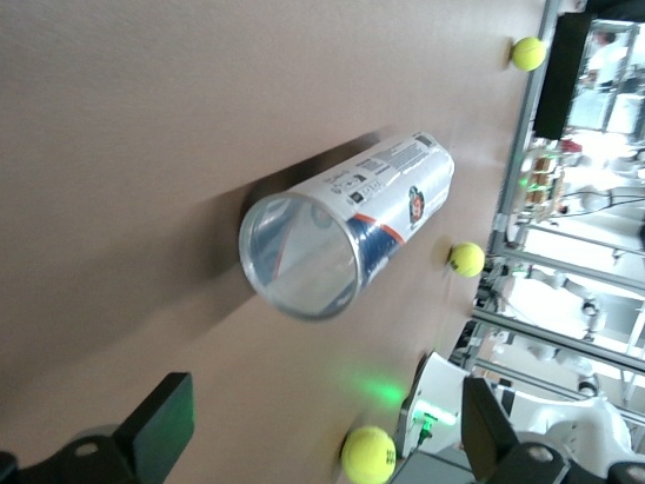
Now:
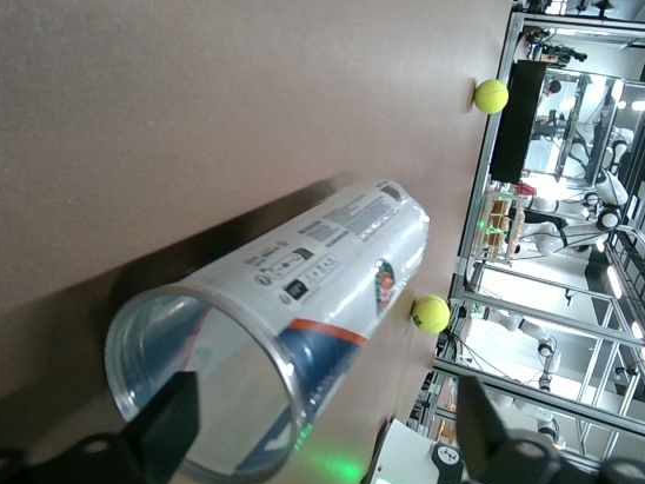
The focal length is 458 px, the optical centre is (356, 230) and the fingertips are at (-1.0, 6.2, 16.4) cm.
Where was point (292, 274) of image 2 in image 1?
[353, 189]
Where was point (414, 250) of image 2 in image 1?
[442, 186]
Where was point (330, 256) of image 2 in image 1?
[377, 180]
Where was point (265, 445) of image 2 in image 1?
[336, 302]
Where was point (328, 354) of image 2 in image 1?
[377, 240]
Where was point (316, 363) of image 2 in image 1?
[370, 244]
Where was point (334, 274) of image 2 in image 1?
[380, 191]
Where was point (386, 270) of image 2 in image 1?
[417, 194]
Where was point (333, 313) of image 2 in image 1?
[380, 215]
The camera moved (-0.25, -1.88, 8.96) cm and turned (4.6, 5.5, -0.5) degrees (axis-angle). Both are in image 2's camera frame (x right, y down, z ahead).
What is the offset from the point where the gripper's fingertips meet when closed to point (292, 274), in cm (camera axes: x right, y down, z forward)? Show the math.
Same point in image 1: (353, 189)
Lens distortion: small
Corrected for the turn = (353, 189) rotated by (-4.6, -5.5, 0.5) degrees = (309, 226)
Parallax in y = 226 - 274 = -48 px
Pixels from centre = 226 - 230 = -4 px
Depth = (focal length · move down - pixels from centre · move ahead) / parallax = (458 · (-1.88) - (-4) · 8.96) / (-48) = (-861.04 - (-35.84)) / (-48) = -825.2 / (-48) = 17.2 cm
Right of the camera = (x - centre x) · depth / focal length = (292 - 356) · 17.2 / 458 = -2.4 cm
Down from the camera = (y - centre y) · depth / focal length = (274 - 230) · 17.2 / 458 = 1.7 cm
Offset = (right, down, depth) - fingertips = (-2.4, 1.7, 17.2) - (-1.0, 6.2, 16.4) = (-1.4, -4.5, 0.8) cm
If I closed now, would that point be between the fingertips? no
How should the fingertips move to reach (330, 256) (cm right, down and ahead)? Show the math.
Same point in image 1: (377, 180)
Lens distortion: small
Corrected for the turn = (377, 180) rotated by (-4.6, -5.5, 0.5) degrees = (333, 217)
Parallax in y = 217 - 256 = -39 px
Pixels from centre = 217 - 230 = -13 px
Depth = (focal length · move down - pixels from centre · move ahead) / parallax = (458 · (-1.88) - (-13) · 8.96) / (-39) = (-861.04 - (-116.48)) / (-39) = -744.56 / (-39) = 19.1 cm
Right of the camera = (x - centre x) · depth / focal length = (330 - 356) · 19.1 / 458 = -1.1 cm
Down from the camera = (y - centre y) · depth / focal length = (256 - 230) · 19.1 / 458 = 1.1 cm
Offset = (right, down, depth) - fingertips = (-1.1, 1.1, 19.1) - (-1.0, 6.2, 16.4) = (-0.1, -5.1, 2.7) cm
If I closed now, would that point be between the fingertips? no
